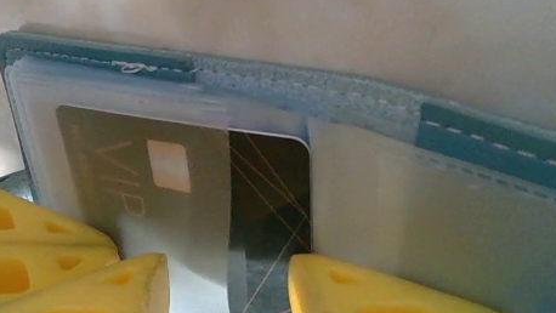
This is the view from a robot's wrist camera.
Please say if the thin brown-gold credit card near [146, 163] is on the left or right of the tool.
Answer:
left
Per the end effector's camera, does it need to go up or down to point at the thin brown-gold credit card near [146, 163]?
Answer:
up
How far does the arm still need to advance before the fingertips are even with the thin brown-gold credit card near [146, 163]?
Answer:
1.4cm
